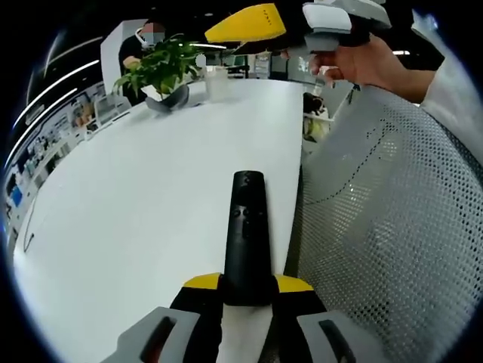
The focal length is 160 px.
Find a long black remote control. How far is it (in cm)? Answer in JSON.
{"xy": [247, 280], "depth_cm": 10.5}
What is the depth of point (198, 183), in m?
0.209
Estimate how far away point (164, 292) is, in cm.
11.1
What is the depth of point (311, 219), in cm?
17.2
